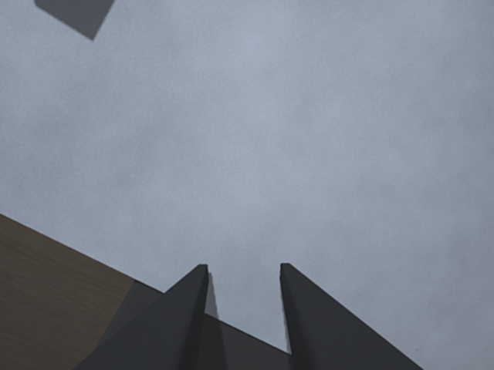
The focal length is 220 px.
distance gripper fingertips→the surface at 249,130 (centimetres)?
5.9cm
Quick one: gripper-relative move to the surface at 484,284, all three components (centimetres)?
12.4cm right, then 2.2cm down, then 1.3cm forward
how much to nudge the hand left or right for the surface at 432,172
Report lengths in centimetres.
8.8cm right
